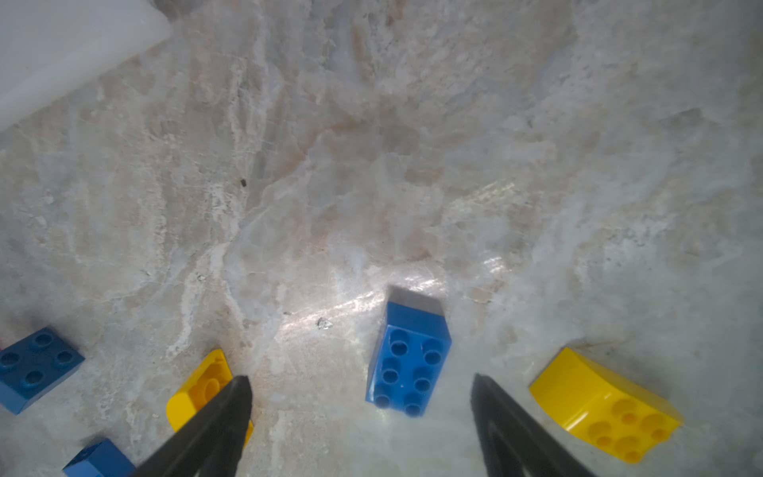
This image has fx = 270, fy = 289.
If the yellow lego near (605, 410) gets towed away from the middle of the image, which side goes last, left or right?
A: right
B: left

B: left

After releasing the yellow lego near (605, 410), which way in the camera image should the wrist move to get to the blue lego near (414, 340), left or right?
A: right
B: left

B: left

